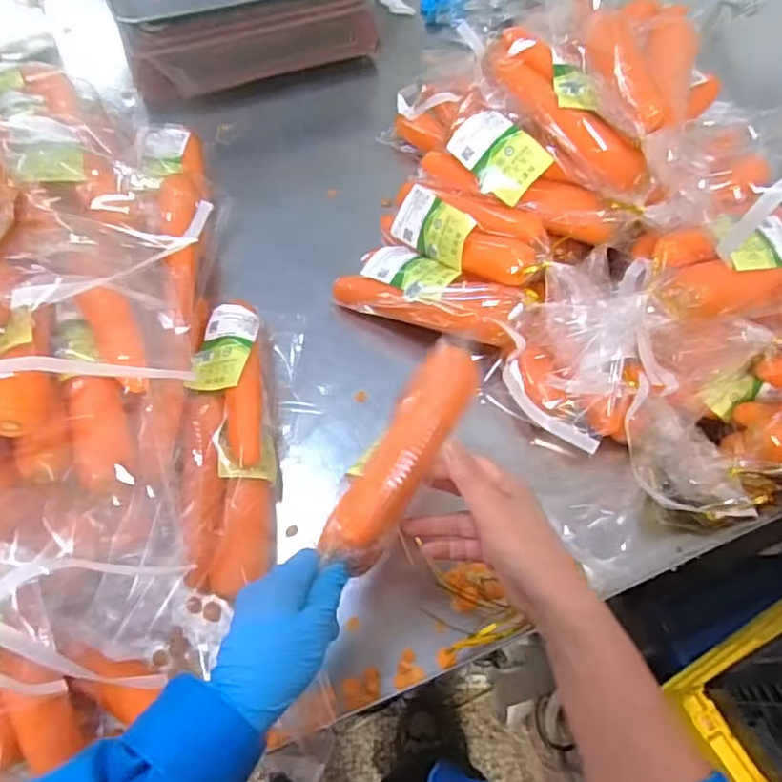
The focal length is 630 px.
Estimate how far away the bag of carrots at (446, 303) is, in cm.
64.2
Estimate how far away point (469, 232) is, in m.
0.61
